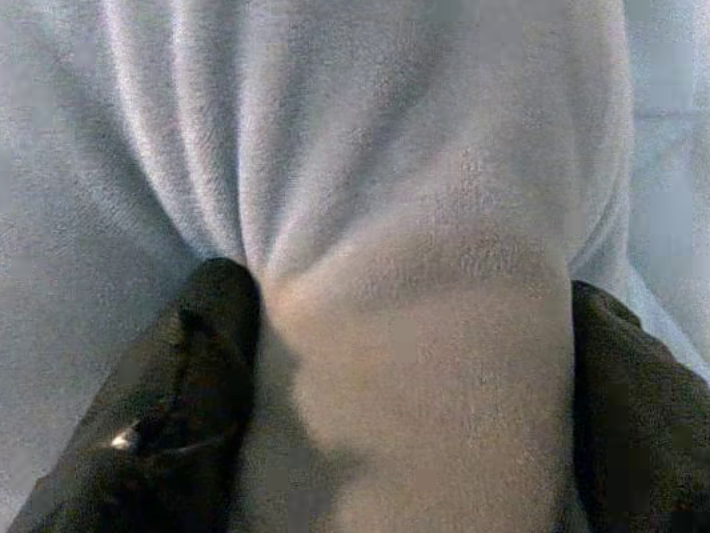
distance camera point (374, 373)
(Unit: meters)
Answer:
About 0.077 m from the camera.
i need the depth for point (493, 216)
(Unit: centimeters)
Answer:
7.8 cm or so.
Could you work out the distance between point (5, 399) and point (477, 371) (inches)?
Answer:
Roughly 2.9 in in a straight line.
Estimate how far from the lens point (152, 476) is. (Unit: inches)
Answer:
The camera is 2.4 in from point (152, 476).
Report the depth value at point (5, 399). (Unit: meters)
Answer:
The depth is 0.086 m.
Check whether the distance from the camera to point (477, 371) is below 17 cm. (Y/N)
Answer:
Y
